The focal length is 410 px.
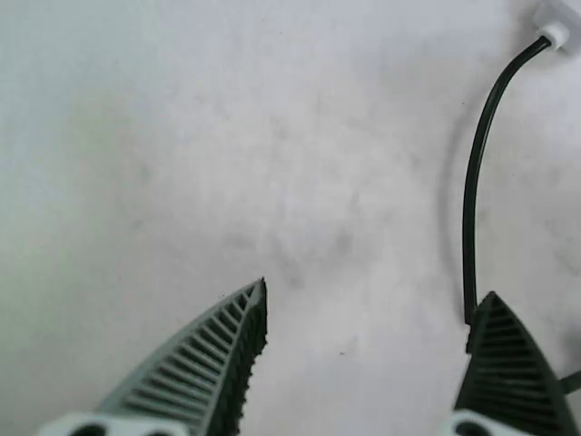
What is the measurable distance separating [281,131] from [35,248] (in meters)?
0.111

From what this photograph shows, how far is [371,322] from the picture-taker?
150 mm

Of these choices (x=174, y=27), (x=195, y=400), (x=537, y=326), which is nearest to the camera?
(x=195, y=400)

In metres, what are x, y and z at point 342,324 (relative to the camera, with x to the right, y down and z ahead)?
(0.022, 0.041, 0.152)

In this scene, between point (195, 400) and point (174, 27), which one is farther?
point (174, 27)

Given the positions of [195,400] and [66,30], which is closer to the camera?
[195,400]

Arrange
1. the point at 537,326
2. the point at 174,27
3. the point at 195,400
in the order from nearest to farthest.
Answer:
the point at 195,400
the point at 537,326
the point at 174,27

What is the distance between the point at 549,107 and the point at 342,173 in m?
0.078

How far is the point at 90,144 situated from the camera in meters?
0.174

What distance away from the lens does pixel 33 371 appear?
0.164 m

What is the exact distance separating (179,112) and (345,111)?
68 millimetres

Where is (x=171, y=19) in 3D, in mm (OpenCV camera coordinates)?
(-47, -83, 178)

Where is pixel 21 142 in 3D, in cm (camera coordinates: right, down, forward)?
(-11.1, -3.0, 17.7)

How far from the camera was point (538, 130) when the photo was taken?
0.151m

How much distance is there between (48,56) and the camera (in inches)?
7.11

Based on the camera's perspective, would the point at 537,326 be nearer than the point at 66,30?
Yes

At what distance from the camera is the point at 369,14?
16.8 cm

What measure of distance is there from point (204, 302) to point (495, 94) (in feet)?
0.435

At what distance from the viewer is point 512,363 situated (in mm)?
87

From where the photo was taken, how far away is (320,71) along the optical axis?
0.549 ft

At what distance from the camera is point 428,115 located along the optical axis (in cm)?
16.0

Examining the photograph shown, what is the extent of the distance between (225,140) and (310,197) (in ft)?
0.137

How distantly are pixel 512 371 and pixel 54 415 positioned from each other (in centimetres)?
16.3
